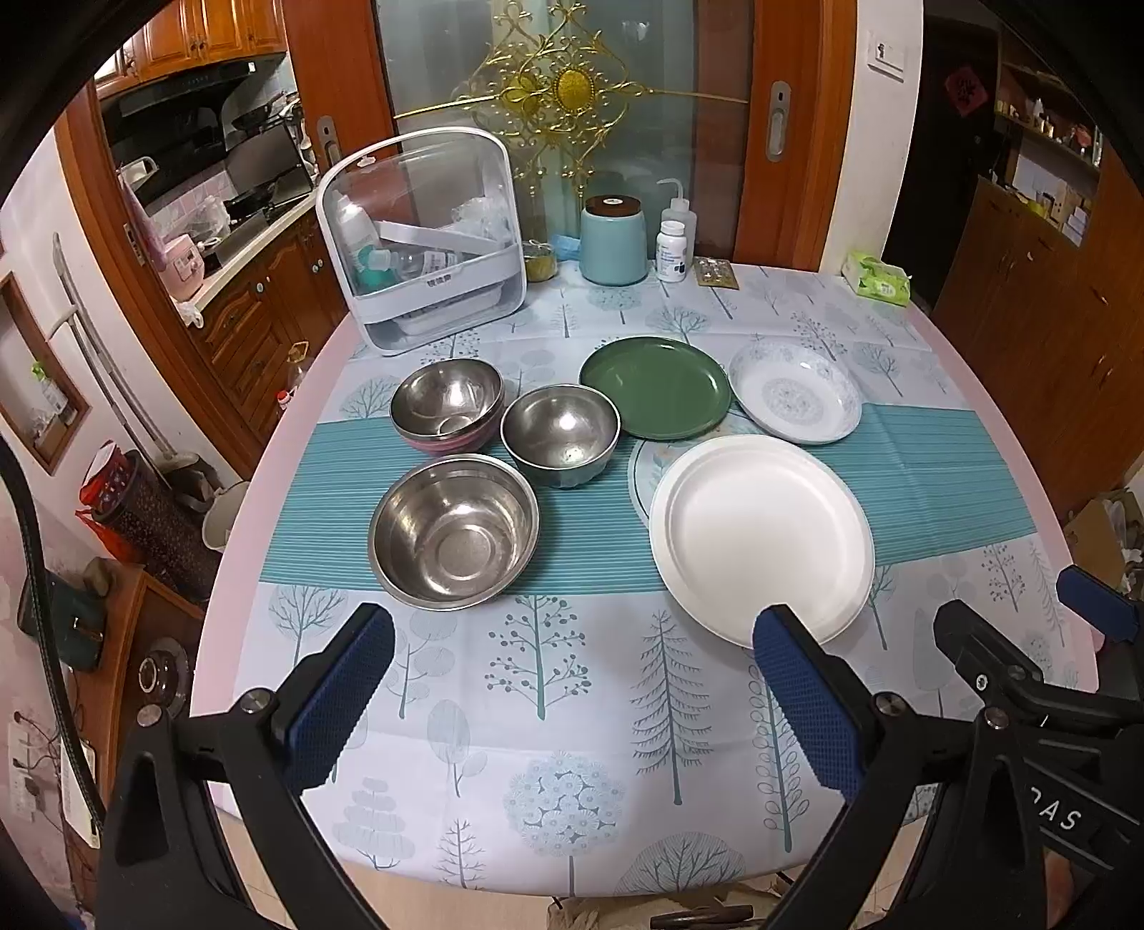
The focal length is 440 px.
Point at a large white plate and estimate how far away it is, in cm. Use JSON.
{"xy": [752, 524], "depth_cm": 39.2}
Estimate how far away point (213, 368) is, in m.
0.989
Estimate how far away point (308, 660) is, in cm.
7.9
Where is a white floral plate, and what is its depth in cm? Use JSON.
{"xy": [800, 395], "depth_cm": 49.2}
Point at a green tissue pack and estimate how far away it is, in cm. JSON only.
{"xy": [876, 279], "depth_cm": 62.9}
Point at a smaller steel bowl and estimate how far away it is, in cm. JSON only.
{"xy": [562, 431], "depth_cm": 43.2}
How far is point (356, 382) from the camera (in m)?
0.556
